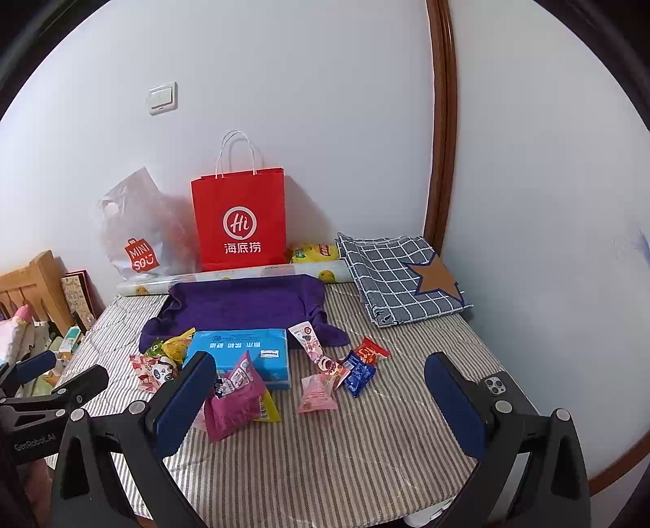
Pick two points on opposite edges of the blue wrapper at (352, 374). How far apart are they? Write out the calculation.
True span ≈ 4.4 cm
Edges: (345, 385), (363, 361)
Apparent span = √((363 − 345)² + (385 − 361)²) = 30 px
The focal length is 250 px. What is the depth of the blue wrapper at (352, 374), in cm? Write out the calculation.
Distance from the camera = focal length × true span ÷ apparent span = 250 × 4.4 ÷ 30 = 36.7 cm
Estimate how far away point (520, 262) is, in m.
0.42
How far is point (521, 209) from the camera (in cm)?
39.4
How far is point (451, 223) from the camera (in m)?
0.68
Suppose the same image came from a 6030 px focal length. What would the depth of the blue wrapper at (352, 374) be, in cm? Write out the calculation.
Distance from the camera = focal length × true span ÷ apparent span = 6030 × 4.4 ÷ 30 = 884.4 cm
